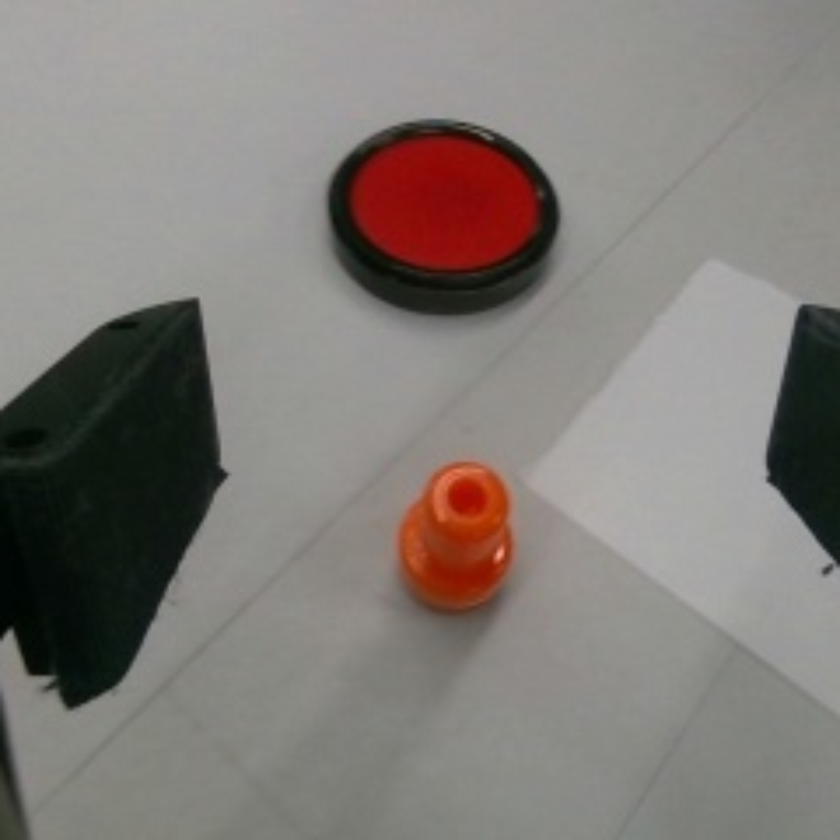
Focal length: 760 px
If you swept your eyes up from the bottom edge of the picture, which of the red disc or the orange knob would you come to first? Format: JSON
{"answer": "the orange knob"}
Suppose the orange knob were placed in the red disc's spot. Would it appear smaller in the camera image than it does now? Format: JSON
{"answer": "yes"}
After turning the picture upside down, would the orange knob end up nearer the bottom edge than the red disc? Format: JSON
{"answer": "no"}
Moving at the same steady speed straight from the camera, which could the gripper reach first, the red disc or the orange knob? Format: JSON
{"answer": "the orange knob"}
